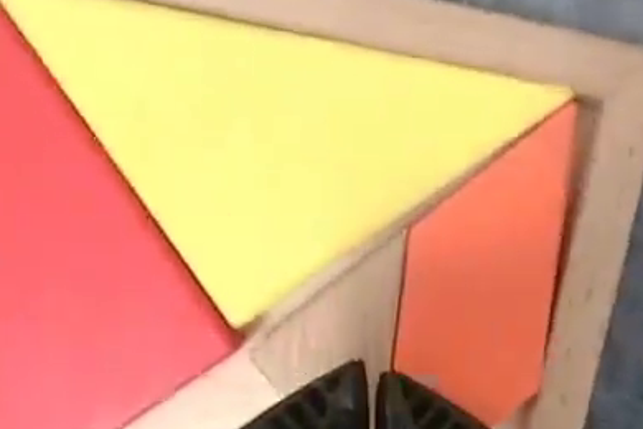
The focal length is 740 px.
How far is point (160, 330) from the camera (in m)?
0.125
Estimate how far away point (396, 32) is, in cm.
12.0
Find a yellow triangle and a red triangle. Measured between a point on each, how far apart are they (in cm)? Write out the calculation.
Yellow triangle: at (264, 137), depth ~ 12.1 cm
Red triangle: at (50, 286), depth ~ 12.4 cm
Difference across the image ~ 4.4 cm
Depth difference = 12.4 - 12.1 = 0.3 cm
Total distance = sqrt(difference across the image**2 + depth difference**2) = sqrt(4.4**2 + 0.3**2) = 4.4 cm
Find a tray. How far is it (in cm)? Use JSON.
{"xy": [330, 2], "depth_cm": 11.9}
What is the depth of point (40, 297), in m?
0.125
